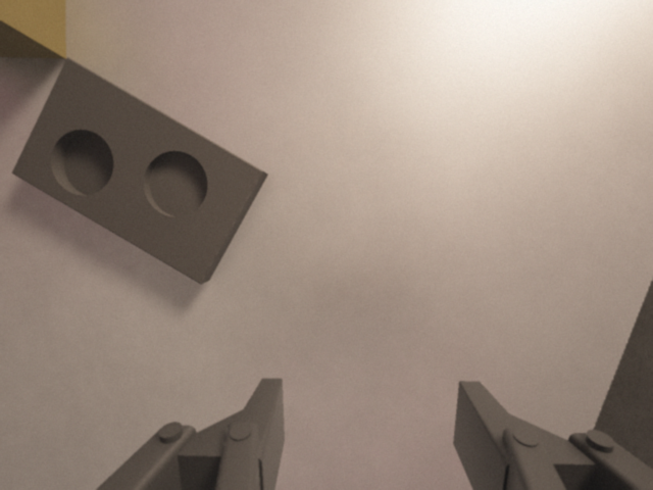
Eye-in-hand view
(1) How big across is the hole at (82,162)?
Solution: 2.5 cm
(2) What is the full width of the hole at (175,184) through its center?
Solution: 2.5 cm
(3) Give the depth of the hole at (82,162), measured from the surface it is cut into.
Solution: 0.6 cm
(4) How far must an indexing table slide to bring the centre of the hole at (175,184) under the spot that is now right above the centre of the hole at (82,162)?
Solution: 3.7 cm
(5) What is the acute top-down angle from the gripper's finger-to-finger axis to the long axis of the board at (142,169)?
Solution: 30°
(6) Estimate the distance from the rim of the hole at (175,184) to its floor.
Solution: 0.4 cm
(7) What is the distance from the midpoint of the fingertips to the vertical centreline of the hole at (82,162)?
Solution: 13.1 cm
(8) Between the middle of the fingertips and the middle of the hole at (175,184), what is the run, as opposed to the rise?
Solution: 9.8 cm
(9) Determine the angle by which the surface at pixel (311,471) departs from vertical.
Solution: 90°
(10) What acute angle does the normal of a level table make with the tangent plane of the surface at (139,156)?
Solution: 90°
